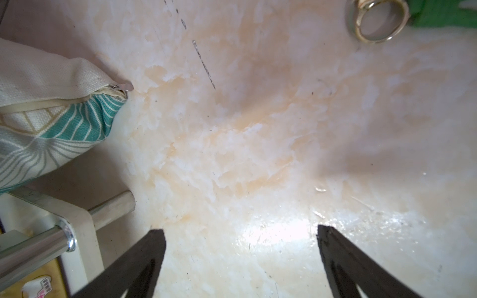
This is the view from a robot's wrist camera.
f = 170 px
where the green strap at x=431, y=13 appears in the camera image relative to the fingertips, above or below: above
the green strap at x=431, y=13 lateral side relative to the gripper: right
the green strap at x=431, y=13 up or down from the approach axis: up
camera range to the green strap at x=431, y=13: 83 millimeters
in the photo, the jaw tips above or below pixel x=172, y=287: above
